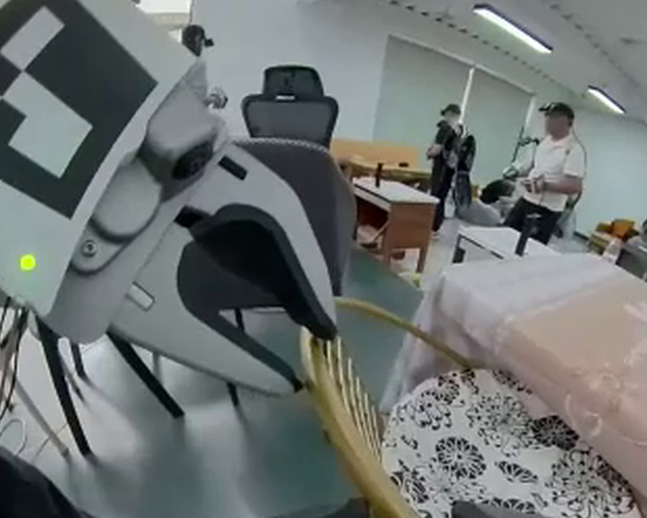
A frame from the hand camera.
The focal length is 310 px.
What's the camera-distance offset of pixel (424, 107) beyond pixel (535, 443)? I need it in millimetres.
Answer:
4045 mm
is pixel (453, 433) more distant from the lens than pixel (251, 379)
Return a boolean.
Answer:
True
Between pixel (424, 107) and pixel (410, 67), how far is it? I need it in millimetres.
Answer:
589 mm
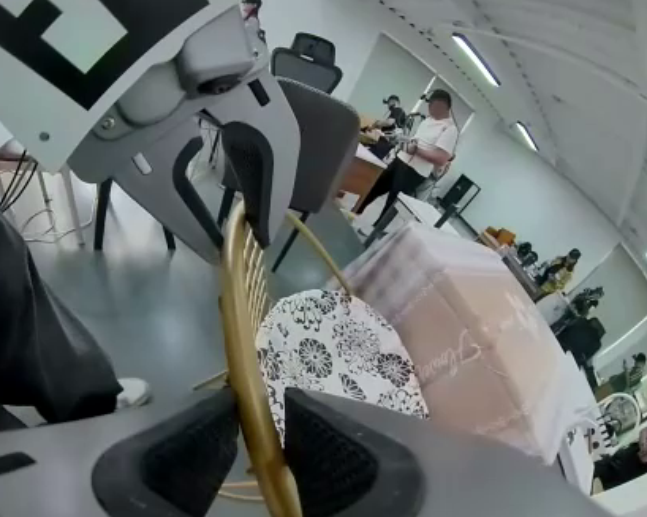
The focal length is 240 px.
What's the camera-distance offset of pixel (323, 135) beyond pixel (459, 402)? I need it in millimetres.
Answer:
225 mm
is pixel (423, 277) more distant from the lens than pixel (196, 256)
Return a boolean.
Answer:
False
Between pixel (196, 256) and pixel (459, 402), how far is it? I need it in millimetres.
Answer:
1063 mm
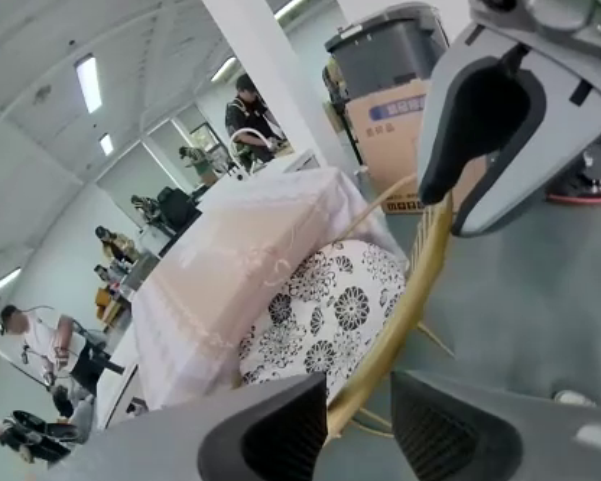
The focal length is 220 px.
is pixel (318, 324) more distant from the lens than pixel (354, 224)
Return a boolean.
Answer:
False
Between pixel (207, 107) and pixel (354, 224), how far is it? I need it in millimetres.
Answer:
6260 mm
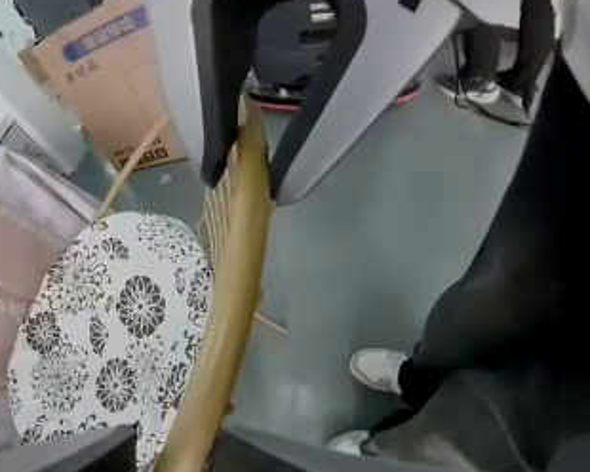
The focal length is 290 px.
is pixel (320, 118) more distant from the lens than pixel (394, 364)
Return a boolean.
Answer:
False
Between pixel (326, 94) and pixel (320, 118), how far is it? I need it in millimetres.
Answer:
9 mm
